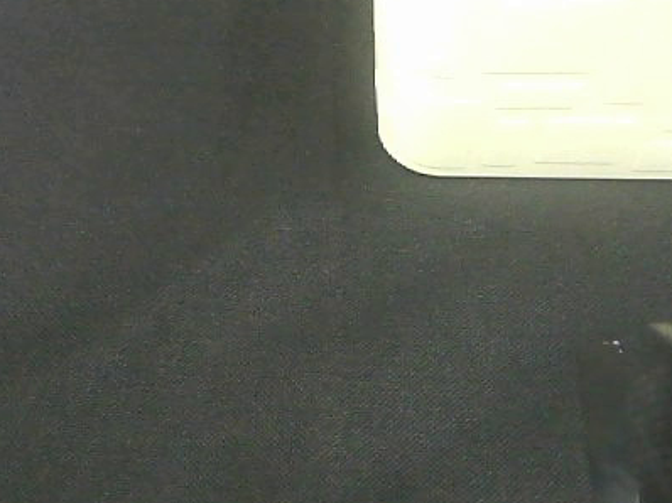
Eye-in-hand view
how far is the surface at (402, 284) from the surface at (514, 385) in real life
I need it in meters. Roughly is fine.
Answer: Around 0.07 m.
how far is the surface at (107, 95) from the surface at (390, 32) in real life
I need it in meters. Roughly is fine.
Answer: Around 0.19 m.
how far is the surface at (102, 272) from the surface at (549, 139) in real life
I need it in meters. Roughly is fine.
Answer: Around 0.22 m.
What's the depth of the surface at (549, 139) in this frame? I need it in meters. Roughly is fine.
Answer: It's roughly 0.40 m from the lens.
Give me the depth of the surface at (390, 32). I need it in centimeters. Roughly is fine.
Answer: It's about 36 cm away.
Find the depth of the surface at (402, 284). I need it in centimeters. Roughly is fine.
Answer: Its depth is about 40 cm.
